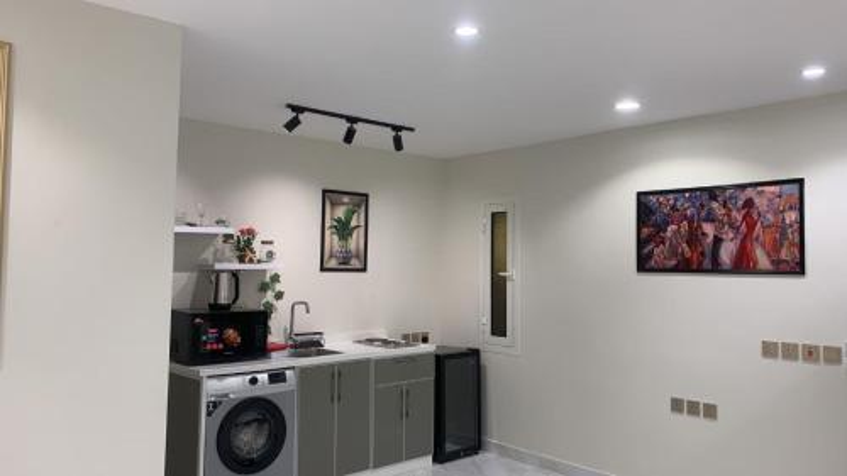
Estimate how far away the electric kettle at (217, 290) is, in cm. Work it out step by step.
Endpoints: (223, 271), (223, 310)
True size ≈ 27.0 cm
Size in pixels = 310 − 271 = 39 px
Focal length ≈ 600 px
Distance = focal length × true size ÷ size in pixels = 600 × 27.0 ÷ 39 = 415.4 cm
